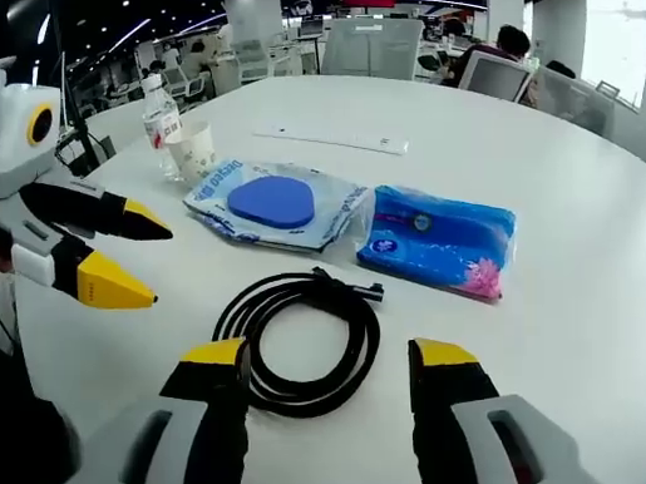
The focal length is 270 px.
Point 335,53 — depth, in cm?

The camera is 94.8 cm from point 335,53.

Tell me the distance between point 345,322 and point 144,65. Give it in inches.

They're about 244.1 in apart.

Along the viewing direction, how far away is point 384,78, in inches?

Point 384,78 sits about 33.2 in away.

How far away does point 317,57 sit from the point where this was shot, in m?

Around 3.205 m.

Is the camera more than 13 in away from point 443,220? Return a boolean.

False

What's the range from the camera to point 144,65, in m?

Depth: 3.610 m.

